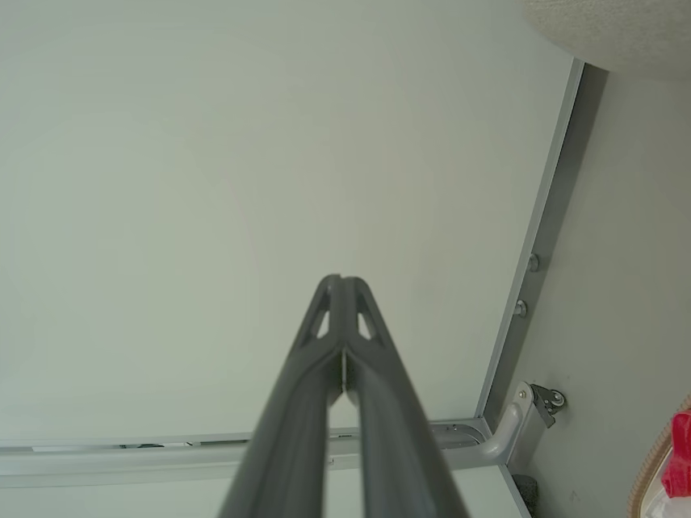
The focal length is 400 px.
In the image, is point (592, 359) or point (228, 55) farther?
point (592, 359)

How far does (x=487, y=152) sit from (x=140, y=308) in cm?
66.8

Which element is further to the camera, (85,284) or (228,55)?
(85,284)

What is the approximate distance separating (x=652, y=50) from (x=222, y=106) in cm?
51.3

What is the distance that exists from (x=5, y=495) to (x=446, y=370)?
0.901 metres

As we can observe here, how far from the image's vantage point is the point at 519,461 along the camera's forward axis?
0.897m

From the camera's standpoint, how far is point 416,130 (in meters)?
0.625

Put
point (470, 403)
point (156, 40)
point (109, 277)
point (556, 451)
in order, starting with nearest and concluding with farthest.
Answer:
point (156, 40)
point (109, 277)
point (556, 451)
point (470, 403)

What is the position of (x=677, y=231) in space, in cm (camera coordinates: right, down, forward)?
(43.8, -3.7, 52.5)

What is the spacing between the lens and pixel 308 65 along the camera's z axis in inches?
22.26

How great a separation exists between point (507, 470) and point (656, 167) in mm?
635

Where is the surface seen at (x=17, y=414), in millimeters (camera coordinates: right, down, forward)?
(-704, 335, 801)

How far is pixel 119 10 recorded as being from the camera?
0.504 meters

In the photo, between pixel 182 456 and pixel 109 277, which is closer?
pixel 109 277

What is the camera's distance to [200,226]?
0.656 meters

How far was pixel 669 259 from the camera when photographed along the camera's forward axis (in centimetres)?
53.7

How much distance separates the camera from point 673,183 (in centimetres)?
52.8

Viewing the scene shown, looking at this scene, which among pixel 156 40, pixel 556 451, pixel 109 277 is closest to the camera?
pixel 156 40

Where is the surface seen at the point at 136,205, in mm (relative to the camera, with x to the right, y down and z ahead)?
(-339, -87, 625)

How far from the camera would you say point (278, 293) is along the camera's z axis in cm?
73.6

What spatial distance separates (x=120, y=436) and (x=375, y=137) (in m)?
0.849

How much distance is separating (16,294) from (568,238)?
3.298ft

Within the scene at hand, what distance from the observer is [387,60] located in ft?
1.880
